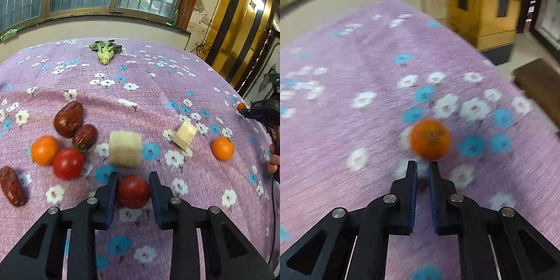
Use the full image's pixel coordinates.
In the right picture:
What width must the gripper clear to close on the small orange near (430, 140)? Give it in millimetres. Number only.
Answer: 34
what is distance of the small orange near (430, 140) to the camera
Give it in millimetres. Number only.
Answer: 121
